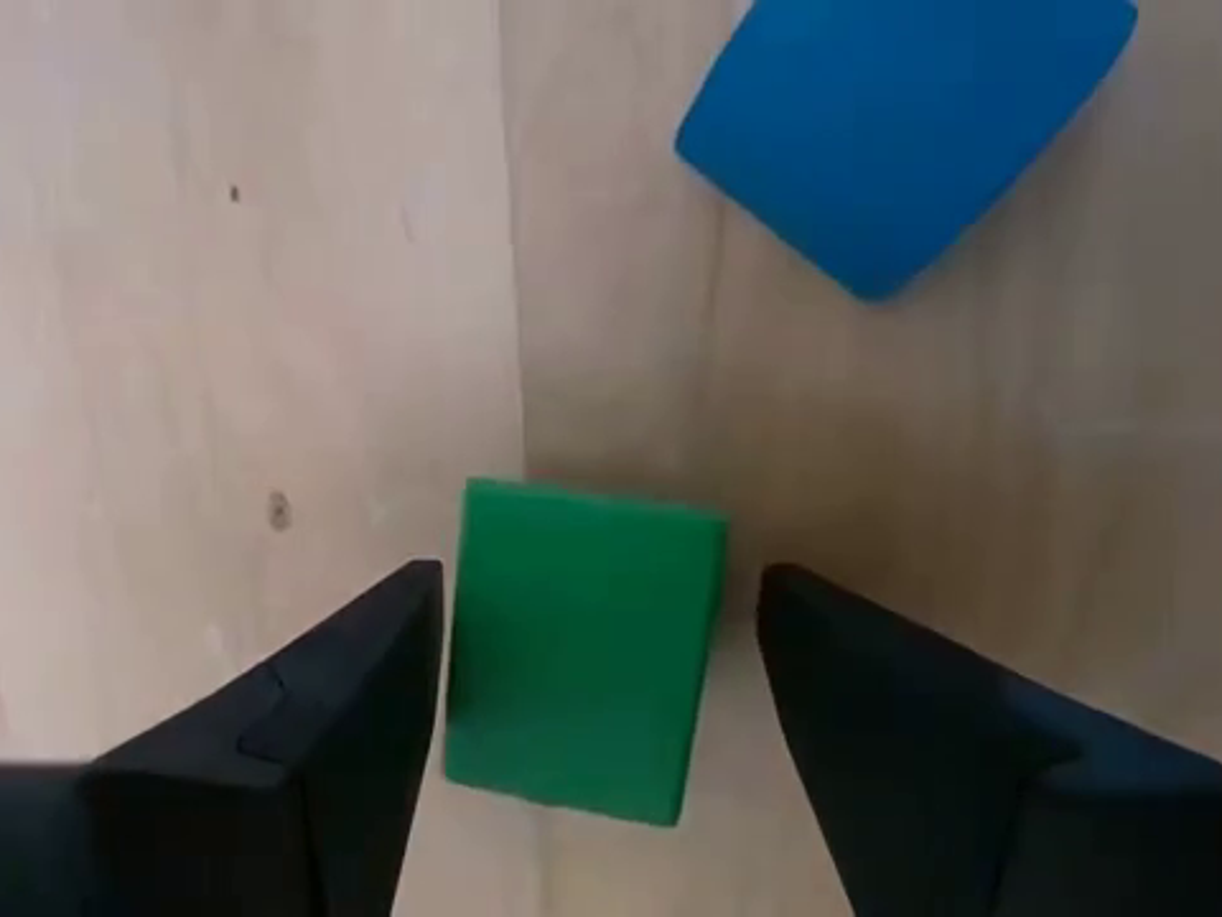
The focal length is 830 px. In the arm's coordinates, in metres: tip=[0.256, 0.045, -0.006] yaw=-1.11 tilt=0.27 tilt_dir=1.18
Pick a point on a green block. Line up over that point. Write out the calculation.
Green block: pixel (586, 594)
Spot straight below the gripper: (610, 609)
Error right in the image ≈ 0.000 m
Error up in the image ≈ 0.008 m
Image right, in the arm's axes = (cos(yaw), sin(yaw)) = (cos(-1.11), sin(-1.11)) = (0.445, -0.896)
Image up, in the arm's axes = (-sin(yaw), cos(yaw)) = (0.896, 0.445)
Move = error right × image right + error up × image up = 0.000 × (0.445, -0.896) + 0.008 × (0.896, 0.445) = (0.007, 0.004) m
Goal = tip + move = (0.256, 0.045) + (0.007, 0.004) = (0.263, 0.049) m
Length of the move = √(0.007² + 0.004²) = 0.008 m
Lined up already (within 0.02 m)? 0.008 < 0.02, so yes
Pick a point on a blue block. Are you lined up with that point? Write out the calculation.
Blue block: pixel (879, 105)
Spot straight below the gripper: (610, 609)
Error right in the image ≈ 0.027 m
Error up in the image ≈ 0.057 m
Image right, in the arm's axes = (cos(yaw), sin(yaw)) = (cos(-1.11), sin(-1.11)) = (0.445, -0.896)
Image up, in the arm's axes = (-sin(yaw), cos(yaw)) = (0.896, 0.445)
Move = error right × image right + error up × image up = 0.027 × (0.445, -0.896) + 0.057 × (0.896, 0.445) = (0.063, 0.001) m
Goal = tip + move = (0.256, 0.045) + (0.063, 0.001) = (0.319, 0.046) m
Length of the move = √(0.063² + 0.001²) = 0.063 m
Lined up (within 0.02 m)? 0.063 ≥ 0.02, so no
